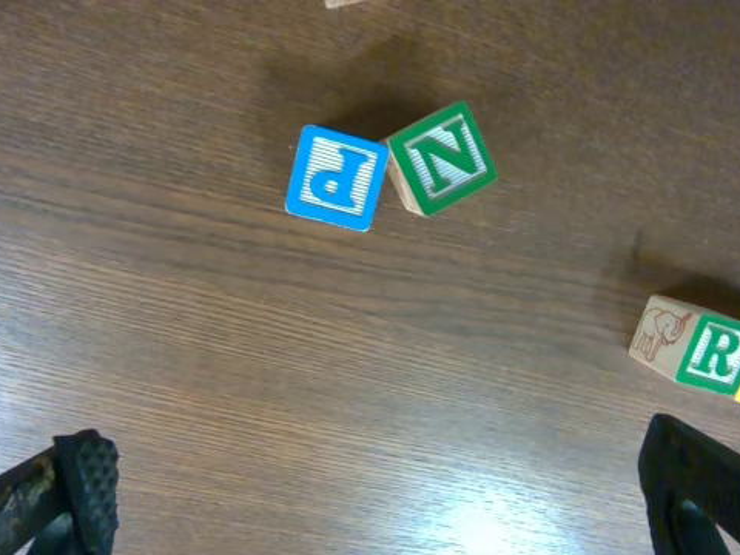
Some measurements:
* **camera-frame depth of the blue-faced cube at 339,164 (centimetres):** 17
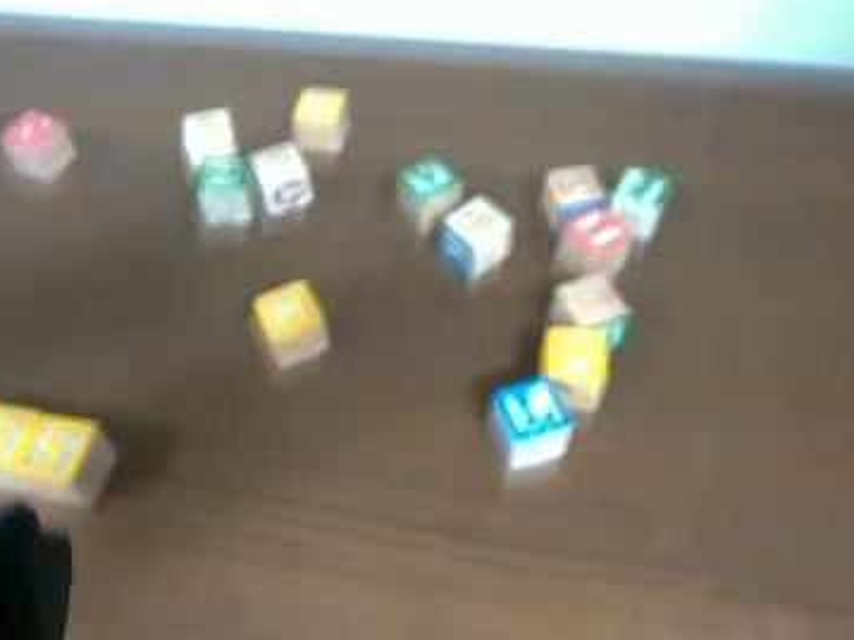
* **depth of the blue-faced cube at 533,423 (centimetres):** 37
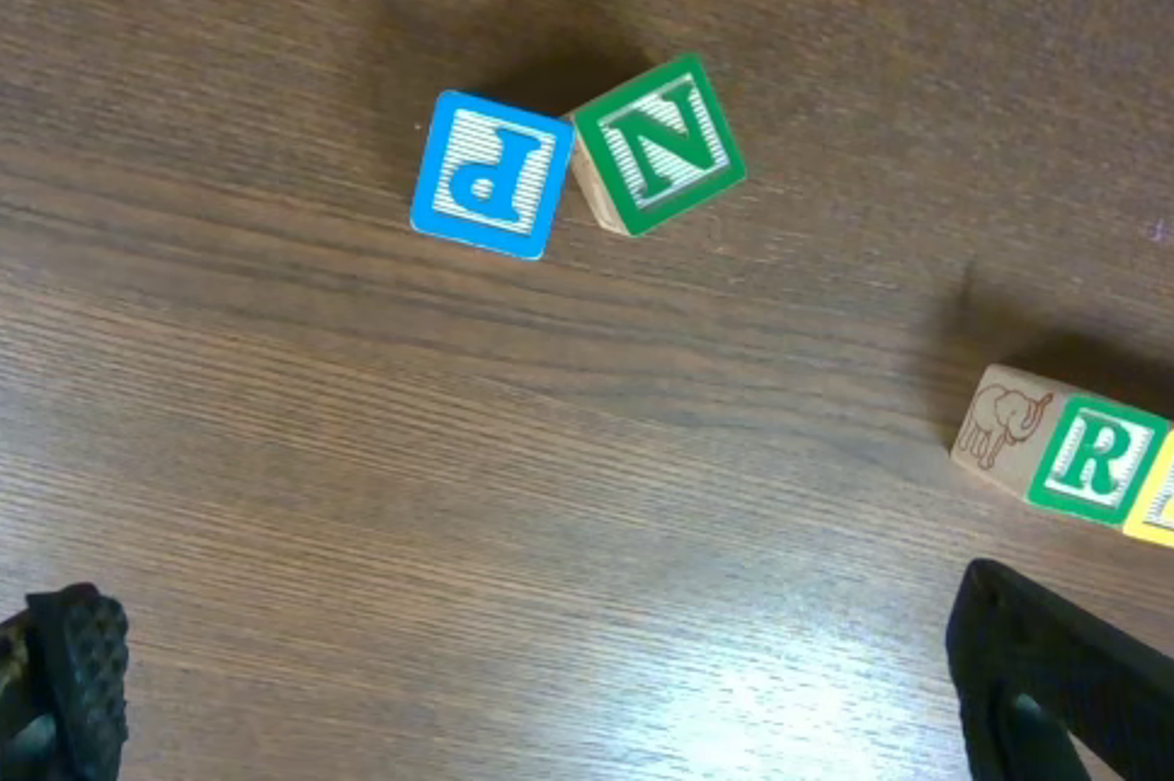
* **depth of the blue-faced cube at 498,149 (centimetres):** 17
